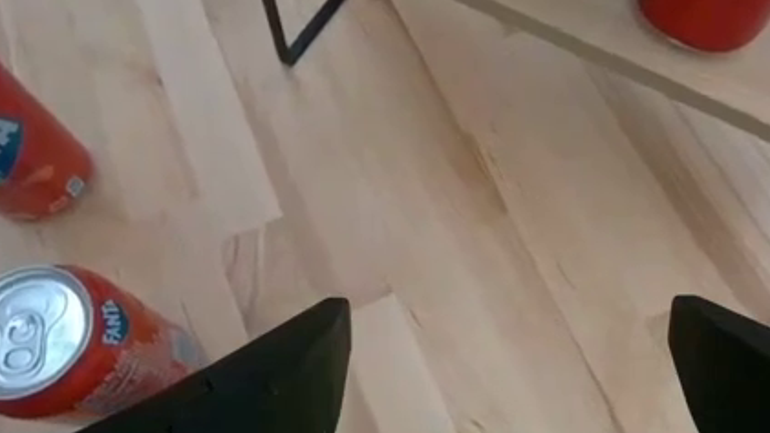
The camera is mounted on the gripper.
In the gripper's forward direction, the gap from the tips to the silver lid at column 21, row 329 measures 11.2 cm.
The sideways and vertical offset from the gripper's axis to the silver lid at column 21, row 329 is 19.1 cm to the left and 7.2 cm down.
